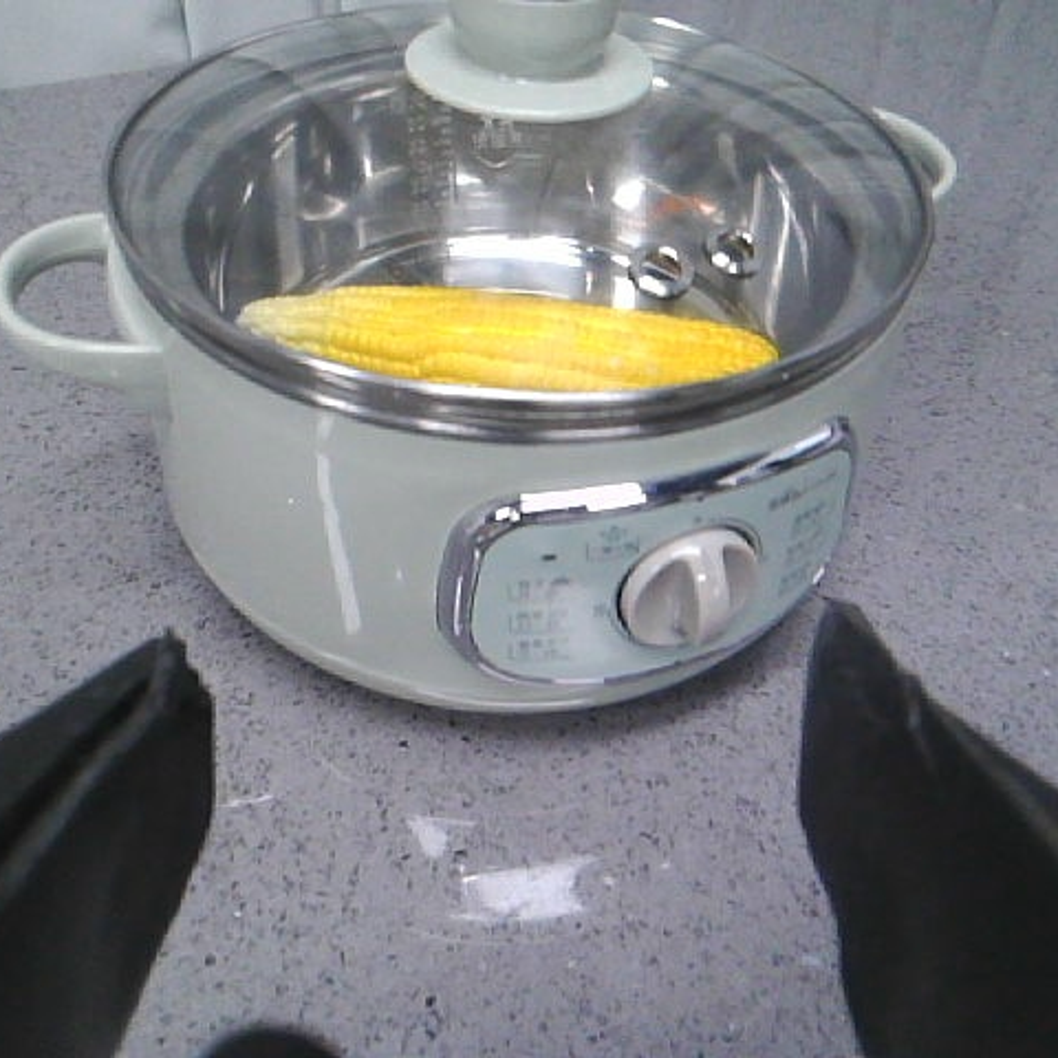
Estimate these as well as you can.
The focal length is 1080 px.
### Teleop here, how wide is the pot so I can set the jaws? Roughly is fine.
Just about 237 mm.

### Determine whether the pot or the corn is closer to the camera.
The closer one is the pot.

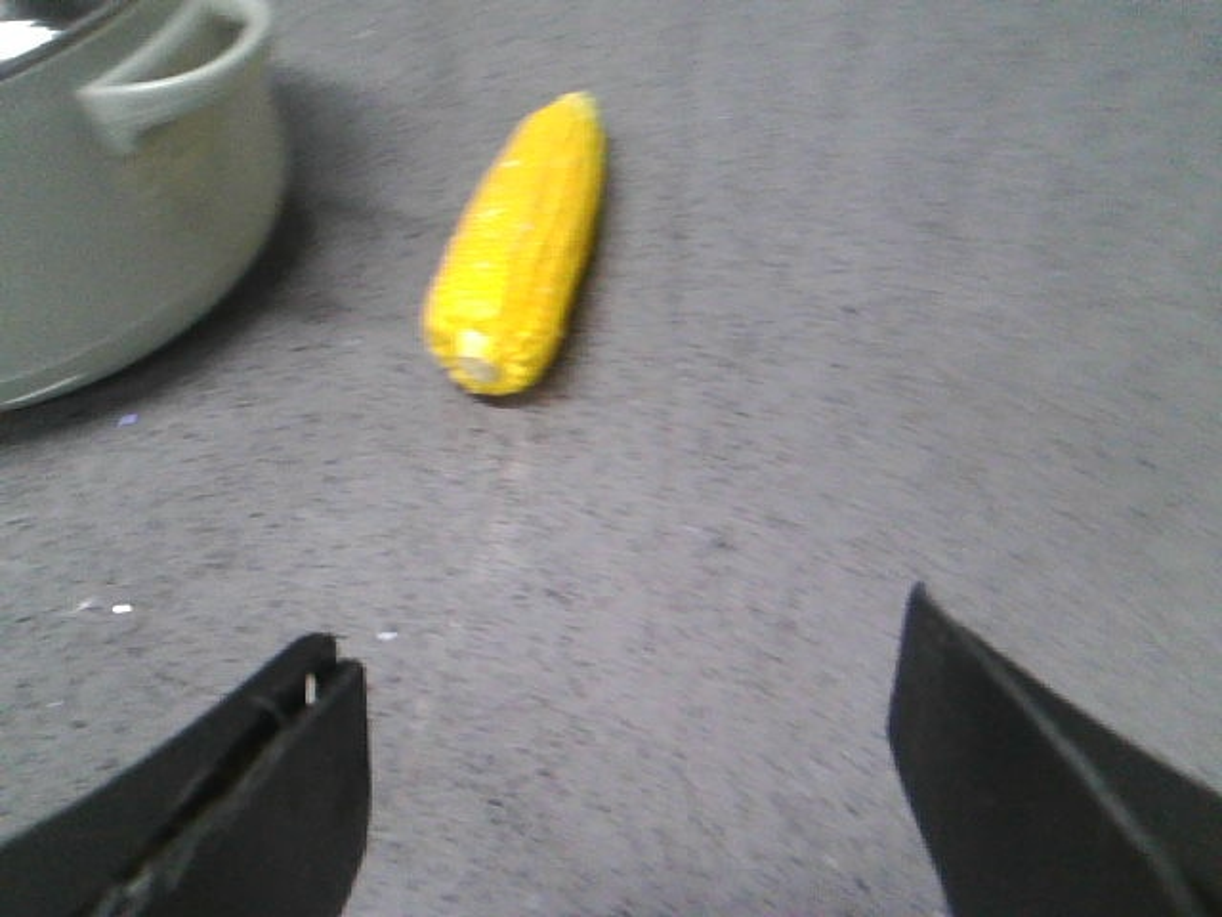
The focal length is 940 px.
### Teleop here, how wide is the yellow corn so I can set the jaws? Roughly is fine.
Just about 53 mm.

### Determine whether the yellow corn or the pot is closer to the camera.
The closer one is the pot.

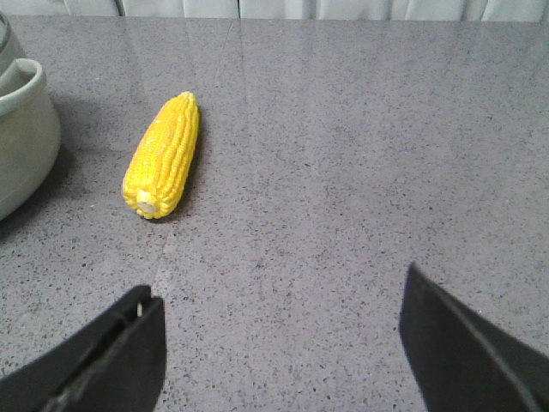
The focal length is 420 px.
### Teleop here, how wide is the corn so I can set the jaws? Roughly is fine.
Just about 50 mm.

